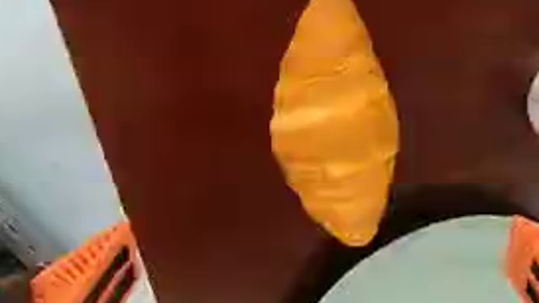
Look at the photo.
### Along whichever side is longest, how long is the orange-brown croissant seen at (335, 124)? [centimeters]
12.0 cm

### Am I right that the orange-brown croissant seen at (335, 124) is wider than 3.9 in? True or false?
false

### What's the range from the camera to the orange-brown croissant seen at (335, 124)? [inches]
9.4 in

